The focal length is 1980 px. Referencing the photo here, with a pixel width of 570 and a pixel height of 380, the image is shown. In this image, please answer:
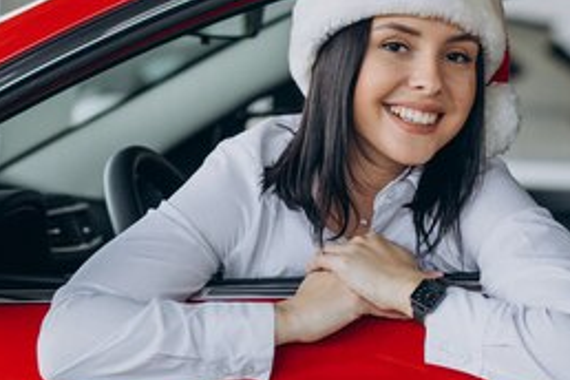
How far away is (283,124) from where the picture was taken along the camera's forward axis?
2.13 m

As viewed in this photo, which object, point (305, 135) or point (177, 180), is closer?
point (305, 135)

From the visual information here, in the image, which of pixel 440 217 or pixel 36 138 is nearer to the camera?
pixel 440 217

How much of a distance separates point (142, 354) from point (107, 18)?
331 mm

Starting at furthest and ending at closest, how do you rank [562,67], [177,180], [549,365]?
[562,67]
[177,180]
[549,365]

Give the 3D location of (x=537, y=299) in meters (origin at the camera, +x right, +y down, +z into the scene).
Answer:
(0.23, 0.10, 1.82)

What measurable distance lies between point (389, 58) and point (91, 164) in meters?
0.92

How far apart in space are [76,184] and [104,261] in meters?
0.89

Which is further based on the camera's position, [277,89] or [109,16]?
[277,89]

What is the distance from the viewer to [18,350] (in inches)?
72.2

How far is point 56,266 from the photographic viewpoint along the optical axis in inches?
85.9

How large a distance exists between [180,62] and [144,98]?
0.10 m

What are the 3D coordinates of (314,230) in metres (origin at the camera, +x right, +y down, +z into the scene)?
(0.03, 0.04, 2.02)

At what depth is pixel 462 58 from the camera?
1999 mm

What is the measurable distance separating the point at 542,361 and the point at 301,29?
0.44 metres

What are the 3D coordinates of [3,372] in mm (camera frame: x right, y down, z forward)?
(-259, 168, 1818)

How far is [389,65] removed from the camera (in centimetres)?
198

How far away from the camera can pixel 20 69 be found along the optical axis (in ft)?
6.20

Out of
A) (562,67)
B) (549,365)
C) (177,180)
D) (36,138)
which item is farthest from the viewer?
(562,67)

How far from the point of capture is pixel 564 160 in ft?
26.2

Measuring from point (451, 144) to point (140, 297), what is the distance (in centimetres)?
37

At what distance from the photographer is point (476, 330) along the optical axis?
1.78m

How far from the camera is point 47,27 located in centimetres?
190
